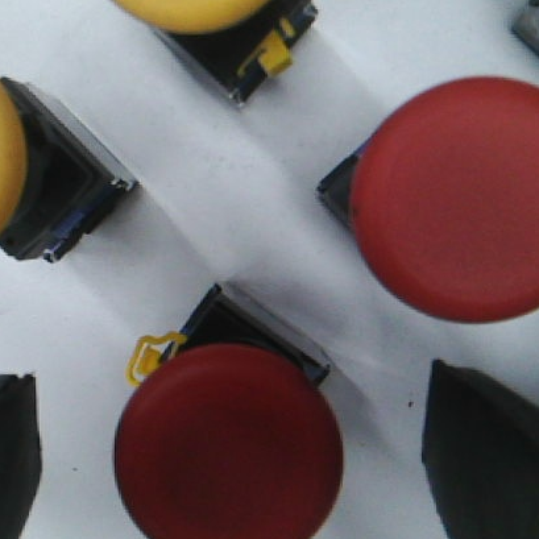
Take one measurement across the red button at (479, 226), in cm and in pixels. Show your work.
Real size ~ 3.8 cm
Endpoints: (479, 78), (479, 320)
Size in the image = 320 - 78 = 242 px
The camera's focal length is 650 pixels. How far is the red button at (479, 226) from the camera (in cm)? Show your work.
Distance from the camera = focal length * real size / size in the image = 650 * 3.8 / 242 = 10.2 cm
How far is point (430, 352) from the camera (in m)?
0.18
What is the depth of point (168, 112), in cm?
17.8
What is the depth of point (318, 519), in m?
0.11
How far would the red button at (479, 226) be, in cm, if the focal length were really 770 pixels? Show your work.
Distance from the camera = focal length * real size / size in the image = 770 * 3.8 / 242 = 12.1 cm
